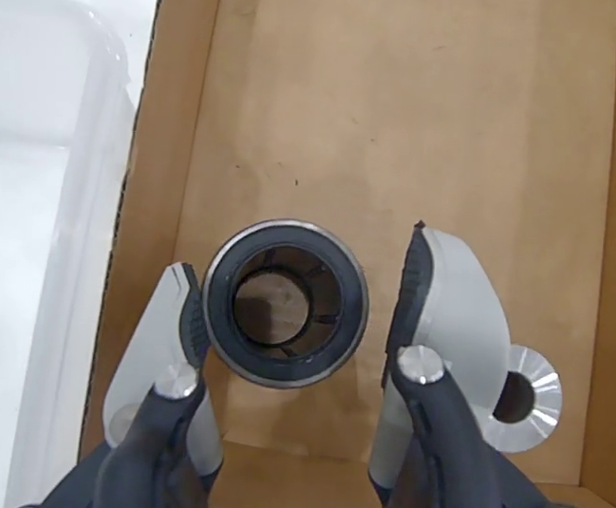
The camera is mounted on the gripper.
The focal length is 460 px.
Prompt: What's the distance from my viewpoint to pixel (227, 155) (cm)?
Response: Relative to the camera, pixel (227, 155) sits at a depth of 21.2cm.

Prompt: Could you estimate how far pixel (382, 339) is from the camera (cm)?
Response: Measured from the camera, pixel (382, 339) is 20.5cm away.

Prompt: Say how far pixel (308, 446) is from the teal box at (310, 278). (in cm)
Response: I don't see a teal box.

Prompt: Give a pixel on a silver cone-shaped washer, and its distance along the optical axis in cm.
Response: (529, 402), 15.6cm

